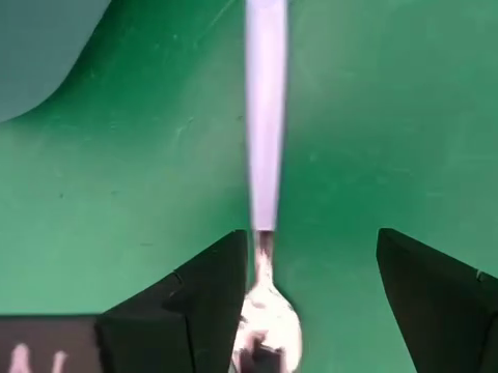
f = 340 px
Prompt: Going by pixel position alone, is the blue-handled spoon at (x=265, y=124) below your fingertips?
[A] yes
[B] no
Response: [B]

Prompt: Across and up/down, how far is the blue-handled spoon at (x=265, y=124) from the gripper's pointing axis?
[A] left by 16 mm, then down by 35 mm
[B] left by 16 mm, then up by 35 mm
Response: [B]

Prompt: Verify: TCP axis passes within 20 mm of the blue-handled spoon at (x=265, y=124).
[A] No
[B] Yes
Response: [A]

